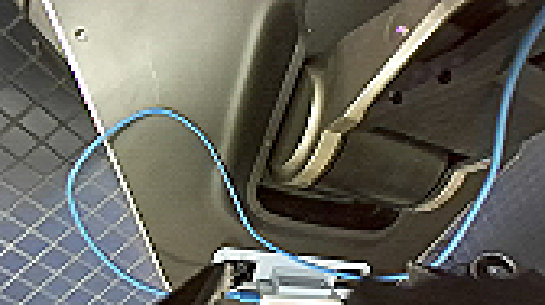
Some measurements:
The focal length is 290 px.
Quick sanity check: the spot at pixel (231, 50) more than 500 mm out from the camera? -> Nope.
If I'm looking through this camera, how far away is the spot at pixel (238, 287) (millimetres)? Digits only. -> 332
If I drew a straight line from the spot at pixel (231, 50) to the spot at pixel (167, 196), how long would it be (millimetres)? Digits only. -> 159
How far is the spot at pixel (85, 202) beyond the spot at pixel (167, 196) as seen from the camera (millimetres)? Digits only. -> 293
What distance is the spot at pixel (212, 43) from the camera at (millimetres)? Digits only. -> 276
I'm checking: the spot at pixel (390, 225) further than 650 mm from the camera? -> Nope.
